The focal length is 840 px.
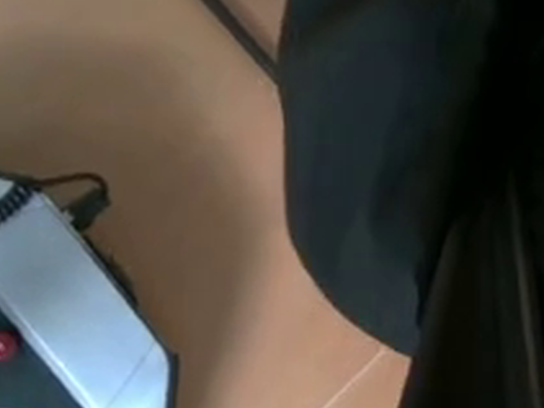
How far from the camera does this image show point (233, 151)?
1262 millimetres

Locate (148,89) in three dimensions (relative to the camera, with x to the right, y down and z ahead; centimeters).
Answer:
(-16.5, -16.0, 125.9)

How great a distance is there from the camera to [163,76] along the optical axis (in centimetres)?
126.2

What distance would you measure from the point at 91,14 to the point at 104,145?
0.184 m

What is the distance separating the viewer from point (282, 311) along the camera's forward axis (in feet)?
4.084

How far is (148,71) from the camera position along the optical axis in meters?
1.261

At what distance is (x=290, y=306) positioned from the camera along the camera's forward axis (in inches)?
49.05

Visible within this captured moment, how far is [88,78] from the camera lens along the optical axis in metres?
1.252

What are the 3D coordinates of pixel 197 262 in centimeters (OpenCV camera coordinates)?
(-9.9, 8.3, 124.0)

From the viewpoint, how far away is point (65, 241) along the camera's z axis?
980mm

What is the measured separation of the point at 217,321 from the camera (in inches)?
48.56

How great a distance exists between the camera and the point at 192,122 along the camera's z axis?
49.61 inches

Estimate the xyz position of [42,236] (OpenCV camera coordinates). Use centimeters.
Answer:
(-23.7, 3.6, 97.7)
